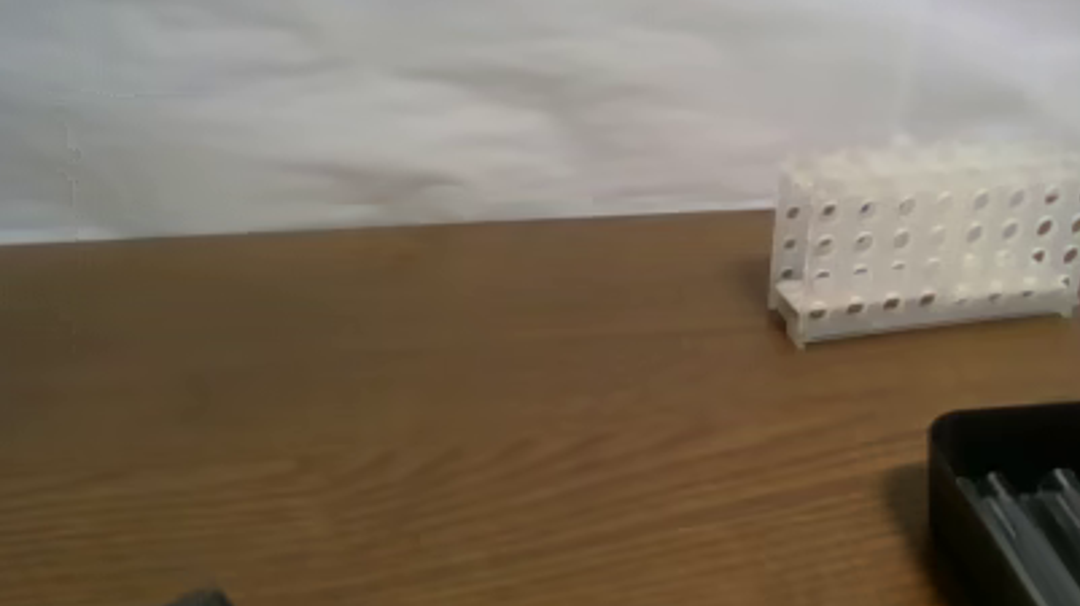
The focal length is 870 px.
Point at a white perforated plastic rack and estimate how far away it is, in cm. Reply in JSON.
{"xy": [933, 238], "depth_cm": 47.3}
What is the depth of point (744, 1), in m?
0.57
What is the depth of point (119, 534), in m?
0.35
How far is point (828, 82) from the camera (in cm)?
60.8
